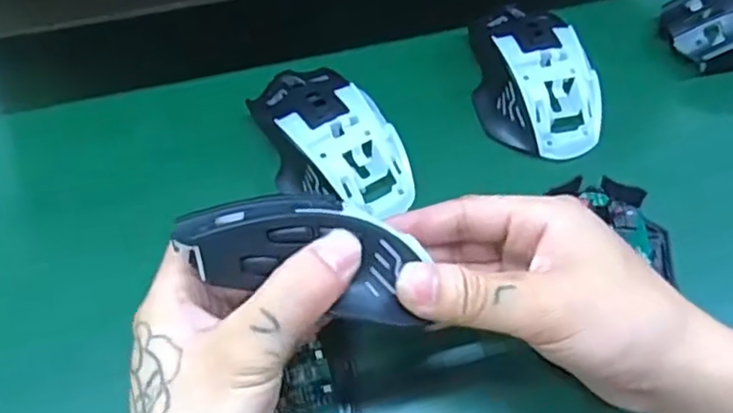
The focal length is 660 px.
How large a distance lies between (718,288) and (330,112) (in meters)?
0.235

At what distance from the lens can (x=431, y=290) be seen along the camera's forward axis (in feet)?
0.781

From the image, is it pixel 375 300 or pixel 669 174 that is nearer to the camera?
pixel 375 300

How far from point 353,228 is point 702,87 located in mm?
301

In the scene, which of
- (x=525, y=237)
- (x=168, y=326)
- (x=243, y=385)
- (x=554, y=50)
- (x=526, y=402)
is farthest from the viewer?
(x=554, y=50)

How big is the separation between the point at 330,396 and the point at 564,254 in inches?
5.25

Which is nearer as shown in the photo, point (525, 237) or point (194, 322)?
point (194, 322)

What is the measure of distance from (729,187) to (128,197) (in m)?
0.423

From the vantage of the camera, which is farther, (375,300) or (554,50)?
(554,50)

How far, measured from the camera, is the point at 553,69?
0.388 metres

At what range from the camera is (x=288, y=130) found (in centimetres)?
35.9

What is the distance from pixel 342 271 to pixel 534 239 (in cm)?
8.7

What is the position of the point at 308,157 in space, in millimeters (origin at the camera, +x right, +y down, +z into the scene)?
(-31, -26, 353)

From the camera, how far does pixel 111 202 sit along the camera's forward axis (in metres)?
0.512

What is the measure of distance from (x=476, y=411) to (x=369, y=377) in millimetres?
55

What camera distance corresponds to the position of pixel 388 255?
0.808 feet

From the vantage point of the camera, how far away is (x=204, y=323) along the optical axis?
0.243 m

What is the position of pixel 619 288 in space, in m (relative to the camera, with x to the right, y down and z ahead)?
(0.094, 0.031, 0.243)

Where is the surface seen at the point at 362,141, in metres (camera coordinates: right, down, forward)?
(-0.002, -0.036, 0.364)

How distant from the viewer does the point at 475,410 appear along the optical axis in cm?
31.7

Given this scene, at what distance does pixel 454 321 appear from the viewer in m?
0.241

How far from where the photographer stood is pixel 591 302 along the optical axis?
23.8cm

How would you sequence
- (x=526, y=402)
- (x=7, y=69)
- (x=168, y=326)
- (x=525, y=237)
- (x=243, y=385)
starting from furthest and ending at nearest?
(x=7, y=69) > (x=526, y=402) > (x=525, y=237) > (x=168, y=326) > (x=243, y=385)
